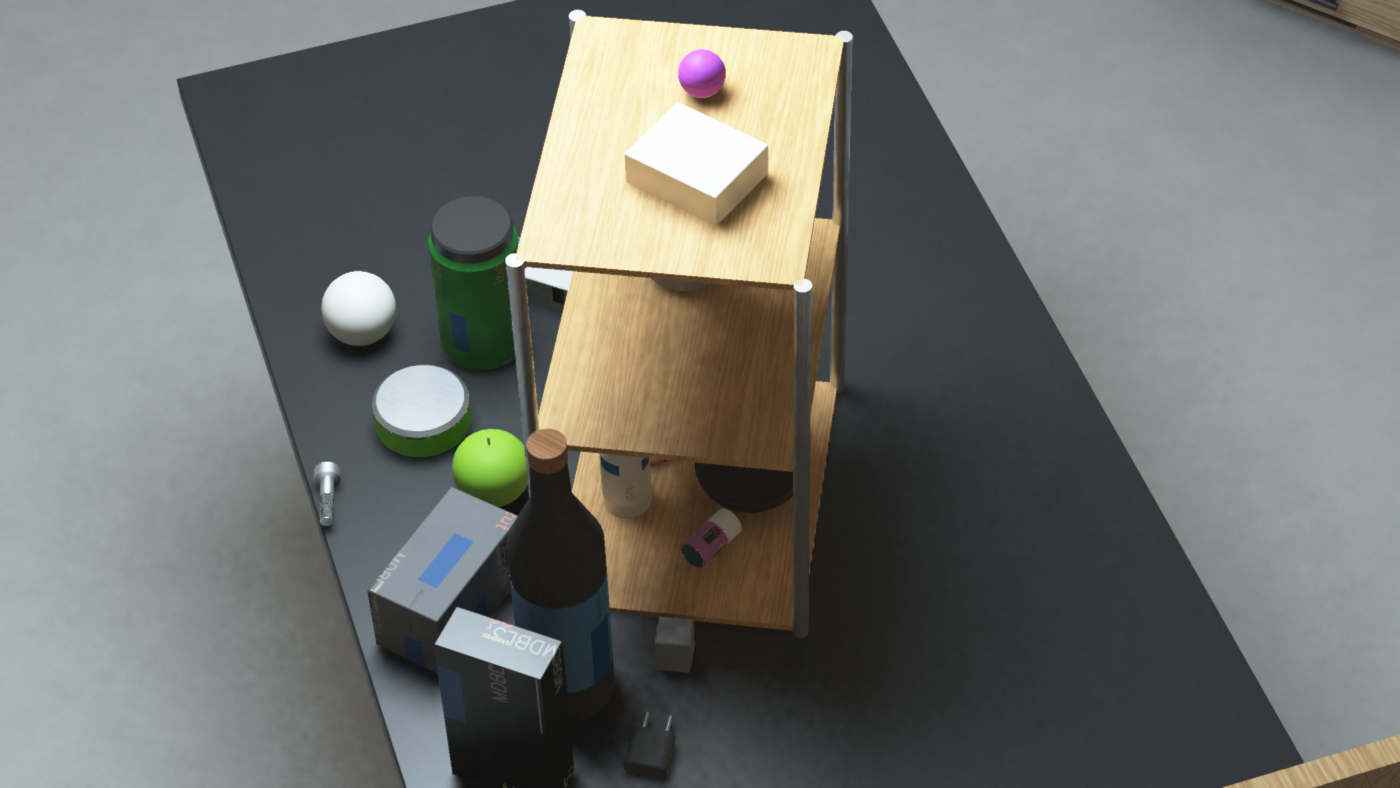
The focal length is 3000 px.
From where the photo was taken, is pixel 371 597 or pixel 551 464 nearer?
pixel 551 464

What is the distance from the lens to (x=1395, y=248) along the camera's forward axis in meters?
3.86

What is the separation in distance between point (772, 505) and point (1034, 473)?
0.24 meters

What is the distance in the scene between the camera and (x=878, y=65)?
295.2 centimetres

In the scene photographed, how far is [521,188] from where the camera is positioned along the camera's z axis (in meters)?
2.85

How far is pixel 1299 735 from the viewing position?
11.011 ft

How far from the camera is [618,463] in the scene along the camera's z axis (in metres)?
2.51

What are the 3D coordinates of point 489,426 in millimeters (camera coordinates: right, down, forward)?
(-186, 29, 2647)

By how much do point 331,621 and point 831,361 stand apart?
1.05 metres

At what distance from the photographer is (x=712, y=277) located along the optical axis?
7.180 feet

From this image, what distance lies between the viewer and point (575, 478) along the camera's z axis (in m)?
2.60

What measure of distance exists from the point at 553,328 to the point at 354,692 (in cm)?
84.6

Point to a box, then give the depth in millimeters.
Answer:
(442, 575), 2442 millimeters

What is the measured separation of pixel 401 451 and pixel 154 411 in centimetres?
117.5

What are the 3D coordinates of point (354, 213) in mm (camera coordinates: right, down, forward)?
(-325, -170, 2829)

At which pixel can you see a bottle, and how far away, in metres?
(563, 575), 2.293 metres

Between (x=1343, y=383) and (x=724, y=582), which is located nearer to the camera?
(x=724, y=582)

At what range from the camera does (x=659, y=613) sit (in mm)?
2498

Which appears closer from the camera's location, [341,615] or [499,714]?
[499,714]
